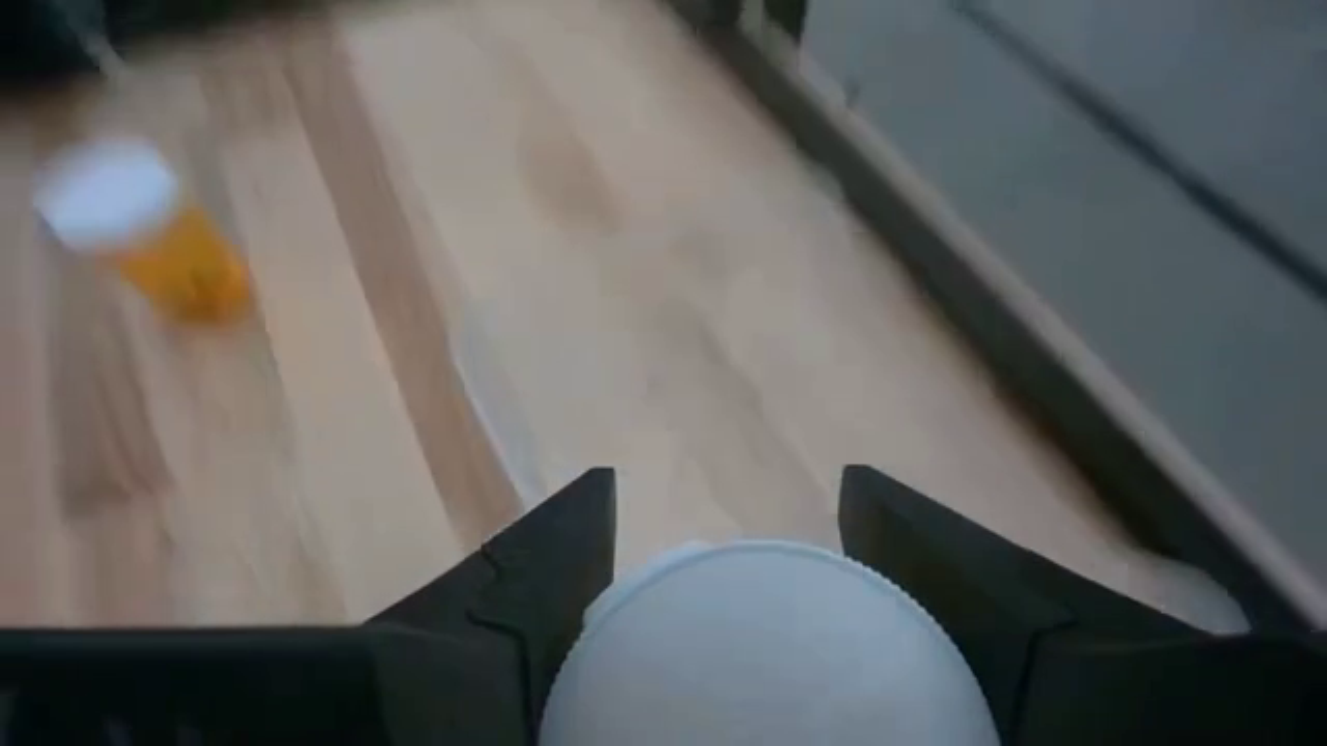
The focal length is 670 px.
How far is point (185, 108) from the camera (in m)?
0.368
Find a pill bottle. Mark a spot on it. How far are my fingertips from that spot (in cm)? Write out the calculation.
Where the fingertips would meet: at (729, 492), depth: about 10.9 cm
Pill bottle: at (772, 647), depth: about 6.7 cm
Forward = object depth - fingertip depth = 6.7 - 10.9 = -4.2 cm
Right of the fingertips: about 0.0 cm
Down from the fingertips: about 0.8 cm
Distance = sqrt(forward^2 + right^2 + down^2) = sqrt((-4.2)^2 + 0.0^2 + 0.8^2) = 4.3 cm
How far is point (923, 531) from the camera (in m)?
0.079
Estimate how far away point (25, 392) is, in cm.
28.0
